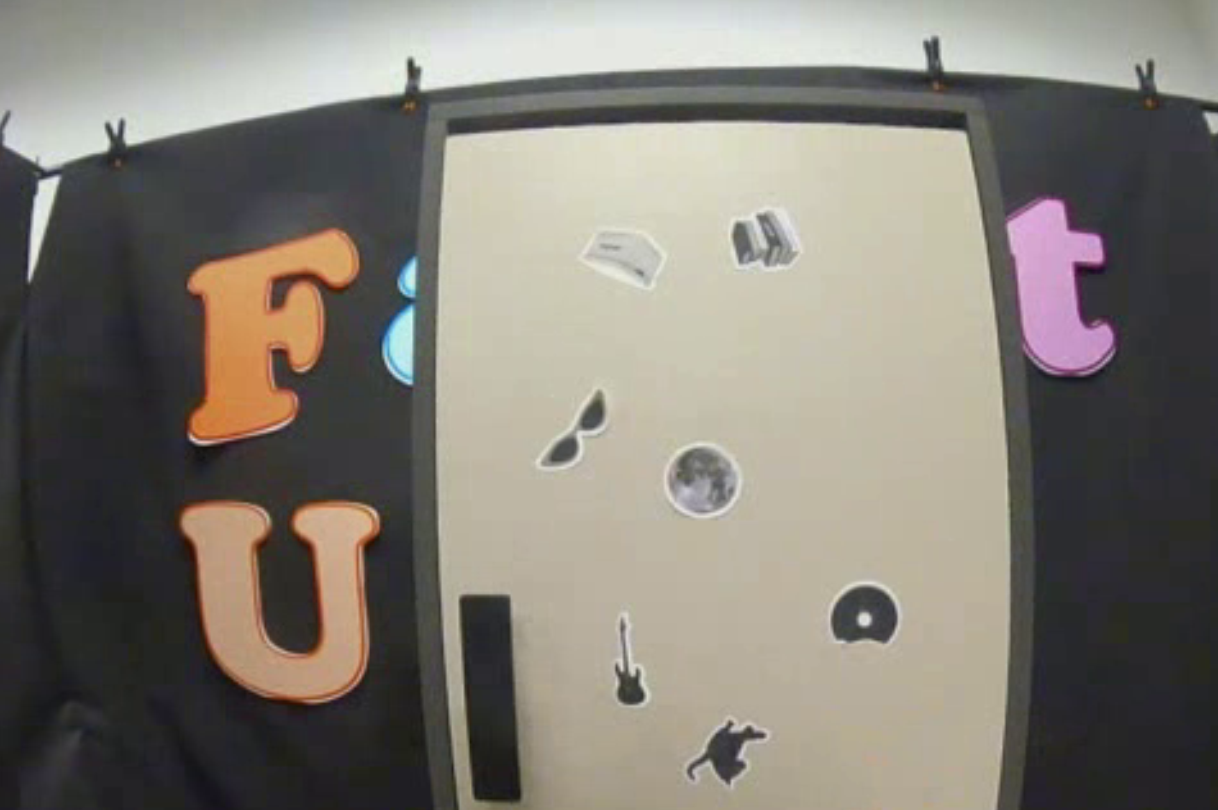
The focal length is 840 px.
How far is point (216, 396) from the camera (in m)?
1.012
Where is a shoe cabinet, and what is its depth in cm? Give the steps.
Position in the image: (726, 588)
Edge pixels: (439, 581), (1029, 581)
Size in the image = 1029 - 439 = 590 px
Actual size ≈ 35.0 cm
Distance from the camera = focal length × actual size / size in the image = 840 × 35.0 / 590 = 49.8 cm
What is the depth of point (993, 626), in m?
0.464
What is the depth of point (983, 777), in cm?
46.3
